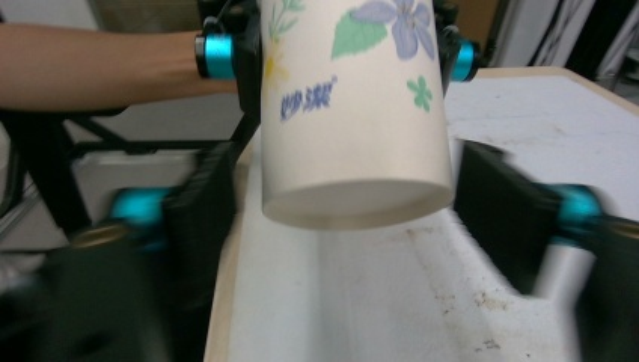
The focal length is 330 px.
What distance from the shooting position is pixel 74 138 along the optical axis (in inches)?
53.86

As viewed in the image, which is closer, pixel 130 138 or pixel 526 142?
pixel 526 142

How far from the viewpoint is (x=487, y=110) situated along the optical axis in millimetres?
444

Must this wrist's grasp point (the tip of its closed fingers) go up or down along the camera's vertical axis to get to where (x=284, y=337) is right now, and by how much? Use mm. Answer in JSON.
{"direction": "down", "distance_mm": 93}

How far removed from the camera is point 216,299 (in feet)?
0.753

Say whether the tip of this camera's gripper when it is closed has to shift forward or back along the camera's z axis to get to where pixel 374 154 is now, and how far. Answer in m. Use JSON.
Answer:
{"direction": "back", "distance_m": 0.037}

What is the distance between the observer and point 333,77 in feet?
0.259

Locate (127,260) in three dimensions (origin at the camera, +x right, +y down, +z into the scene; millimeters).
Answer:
(-35, 15, 59)

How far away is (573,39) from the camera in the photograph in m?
1.143

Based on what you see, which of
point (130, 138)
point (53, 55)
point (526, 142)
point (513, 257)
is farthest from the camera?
point (130, 138)

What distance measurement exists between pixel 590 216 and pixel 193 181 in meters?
0.094

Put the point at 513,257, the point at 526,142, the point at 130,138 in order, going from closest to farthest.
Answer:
the point at 513,257, the point at 526,142, the point at 130,138

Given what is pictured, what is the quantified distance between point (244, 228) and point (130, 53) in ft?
0.638

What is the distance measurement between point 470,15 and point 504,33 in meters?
0.239

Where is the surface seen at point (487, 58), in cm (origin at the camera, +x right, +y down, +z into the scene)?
(93.2, -67.7, 180.2)

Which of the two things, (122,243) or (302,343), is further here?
(302,343)

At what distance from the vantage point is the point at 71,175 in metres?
0.467

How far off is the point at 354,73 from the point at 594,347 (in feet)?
0.248

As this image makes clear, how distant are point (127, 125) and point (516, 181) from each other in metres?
1.702

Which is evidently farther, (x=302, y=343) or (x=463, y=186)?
(x=302, y=343)

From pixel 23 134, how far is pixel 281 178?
1.565 ft

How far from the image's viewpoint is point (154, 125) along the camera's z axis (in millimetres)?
1489

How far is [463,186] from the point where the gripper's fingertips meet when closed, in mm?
38

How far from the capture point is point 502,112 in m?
0.441

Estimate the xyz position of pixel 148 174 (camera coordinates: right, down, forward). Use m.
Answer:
(-0.646, -0.024, 1.237)

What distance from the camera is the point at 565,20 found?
1.026 m

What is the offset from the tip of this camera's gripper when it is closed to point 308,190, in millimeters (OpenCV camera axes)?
(-11, -4, -33)
